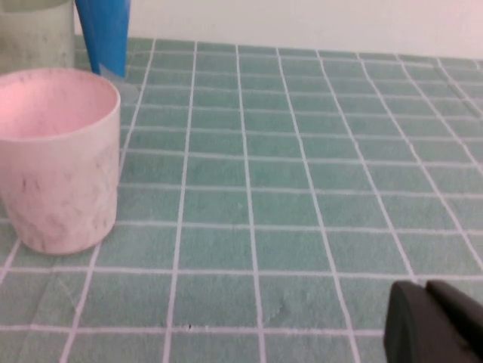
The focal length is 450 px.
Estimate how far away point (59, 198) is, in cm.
24.3
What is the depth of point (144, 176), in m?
0.346
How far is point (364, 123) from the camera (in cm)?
43.9
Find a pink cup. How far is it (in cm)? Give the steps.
Location: (59, 113)
Edge pixels: (59, 69), (59, 254)
Size in the image = 254 - 69 = 185 px
True size ≈ 11.0 cm
Distance from the camera = focal length · true size / size in the image = 450 · 11.0 / 185 = 26.8 cm
